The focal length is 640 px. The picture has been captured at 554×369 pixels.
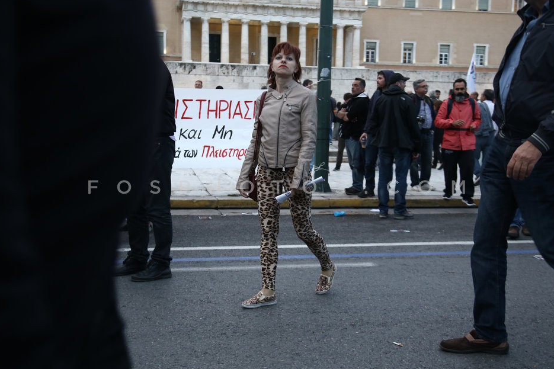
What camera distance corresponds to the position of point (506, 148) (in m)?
3.39

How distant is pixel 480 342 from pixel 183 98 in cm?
771

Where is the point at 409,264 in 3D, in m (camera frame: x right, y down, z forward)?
(1.24, 0.75, 5.98)

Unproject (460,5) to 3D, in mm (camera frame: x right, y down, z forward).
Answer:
(20478, -20016, 71518)

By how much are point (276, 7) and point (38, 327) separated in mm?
67470

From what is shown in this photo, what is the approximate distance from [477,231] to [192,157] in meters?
7.45

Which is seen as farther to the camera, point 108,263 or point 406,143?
point 406,143

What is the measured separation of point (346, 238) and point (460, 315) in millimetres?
2997

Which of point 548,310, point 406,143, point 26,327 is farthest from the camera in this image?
point 406,143

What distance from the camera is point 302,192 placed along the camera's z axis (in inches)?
185

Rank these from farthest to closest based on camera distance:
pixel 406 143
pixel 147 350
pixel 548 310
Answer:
pixel 406 143
pixel 548 310
pixel 147 350

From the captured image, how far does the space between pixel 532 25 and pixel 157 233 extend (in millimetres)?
3373

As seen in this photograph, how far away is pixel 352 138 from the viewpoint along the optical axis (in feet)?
38.2

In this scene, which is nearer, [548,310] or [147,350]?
[147,350]

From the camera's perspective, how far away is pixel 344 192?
1120cm

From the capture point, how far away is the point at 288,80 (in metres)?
4.74

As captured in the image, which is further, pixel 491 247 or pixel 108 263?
pixel 491 247

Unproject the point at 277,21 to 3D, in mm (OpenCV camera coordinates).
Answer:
(0, -16958, 66523)

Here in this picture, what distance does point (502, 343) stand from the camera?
144 inches

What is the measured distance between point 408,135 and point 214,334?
592 centimetres

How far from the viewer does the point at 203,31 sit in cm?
6477

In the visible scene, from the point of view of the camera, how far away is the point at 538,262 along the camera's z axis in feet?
20.0

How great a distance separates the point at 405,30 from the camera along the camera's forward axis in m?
69.5
